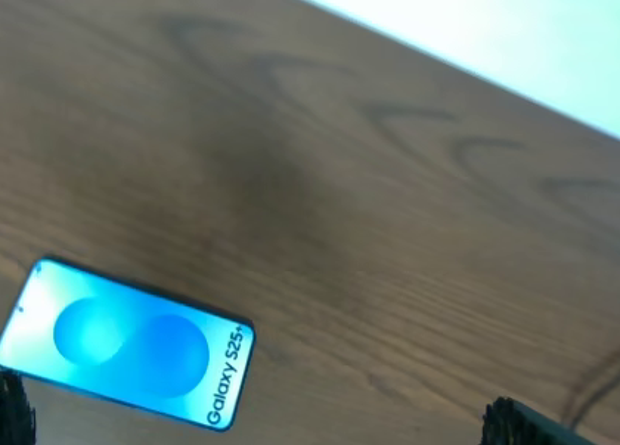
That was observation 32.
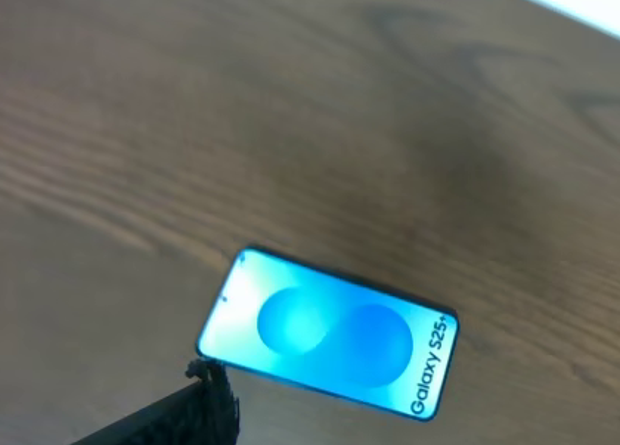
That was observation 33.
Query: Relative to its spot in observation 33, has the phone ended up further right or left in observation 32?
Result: left
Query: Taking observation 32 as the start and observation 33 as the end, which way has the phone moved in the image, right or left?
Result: right
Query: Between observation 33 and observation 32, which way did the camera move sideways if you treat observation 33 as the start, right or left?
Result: right
